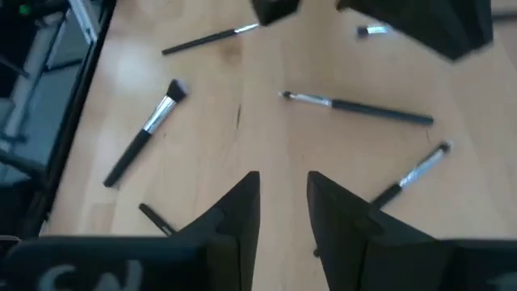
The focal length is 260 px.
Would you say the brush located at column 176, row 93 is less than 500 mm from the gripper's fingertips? yes
